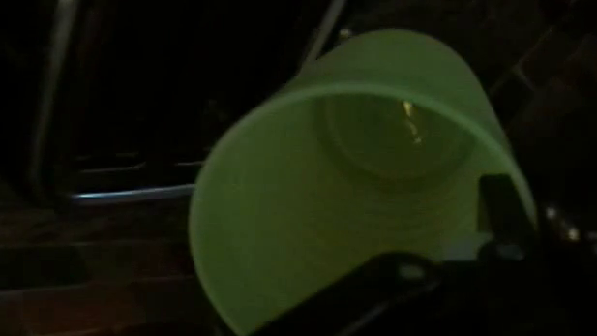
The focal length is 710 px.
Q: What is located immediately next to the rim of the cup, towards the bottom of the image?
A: Dark gripper fingers
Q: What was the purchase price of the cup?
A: The photo cannot tell.
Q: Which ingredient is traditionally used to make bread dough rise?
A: Yeast
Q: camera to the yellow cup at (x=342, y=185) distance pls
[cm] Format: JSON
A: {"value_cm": 22.9}
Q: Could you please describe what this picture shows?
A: The picture shows a dimly lit close-up of a green cup lying open towards the camera, with dark gripper parts near its rim and a shiny metallic edge to the left.
